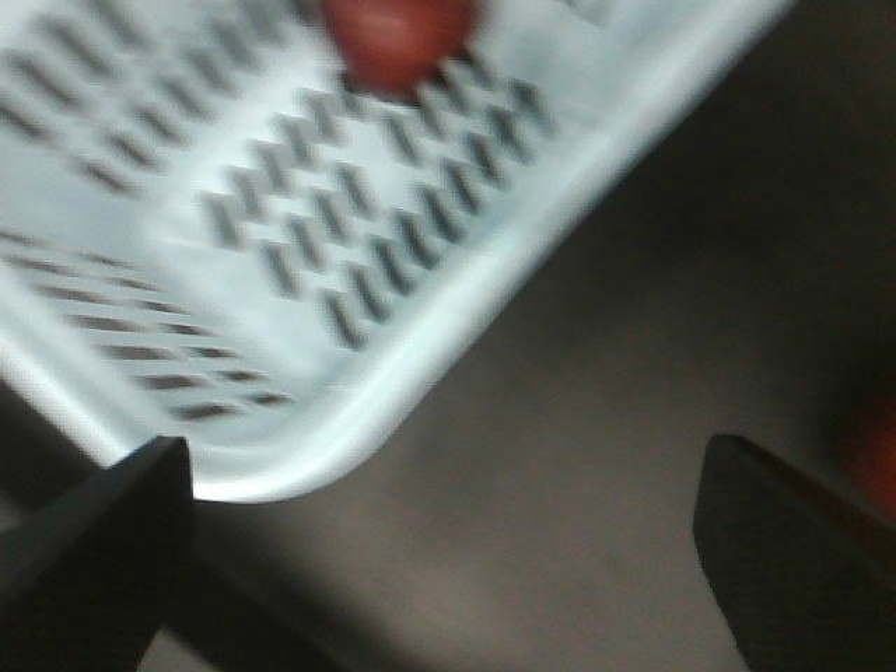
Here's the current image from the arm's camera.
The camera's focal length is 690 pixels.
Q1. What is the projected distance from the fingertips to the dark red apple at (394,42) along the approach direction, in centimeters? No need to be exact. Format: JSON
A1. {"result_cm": 23}

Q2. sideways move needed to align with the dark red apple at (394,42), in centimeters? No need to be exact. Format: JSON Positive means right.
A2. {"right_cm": -2}

